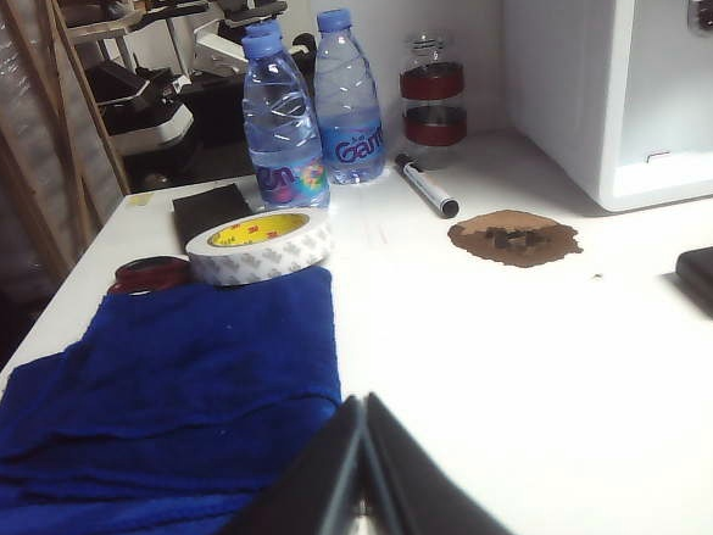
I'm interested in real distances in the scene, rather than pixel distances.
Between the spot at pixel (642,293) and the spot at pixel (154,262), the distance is 396 mm.
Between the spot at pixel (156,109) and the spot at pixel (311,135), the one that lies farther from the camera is the spot at pixel (156,109).
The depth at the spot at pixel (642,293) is 364 mm.
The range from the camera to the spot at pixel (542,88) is 533 mm.
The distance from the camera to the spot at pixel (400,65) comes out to 614 mm.
